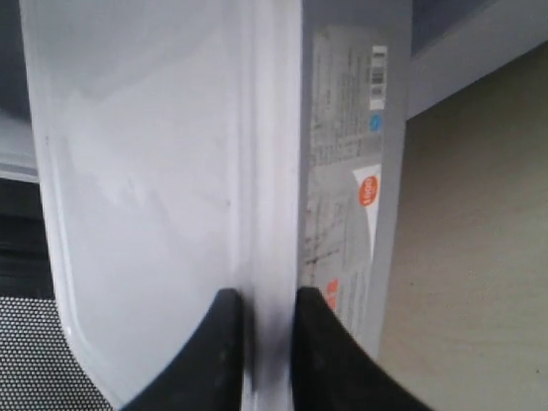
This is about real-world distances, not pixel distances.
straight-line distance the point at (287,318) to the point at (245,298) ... 11 millimeters
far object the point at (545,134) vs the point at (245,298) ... the point at (545,134)
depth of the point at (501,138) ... 192 millimeters
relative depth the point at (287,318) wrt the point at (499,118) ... -87 millimeters
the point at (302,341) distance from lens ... 95 millimeters
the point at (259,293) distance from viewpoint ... 105 millimeters
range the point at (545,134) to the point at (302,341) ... 130 millimeters
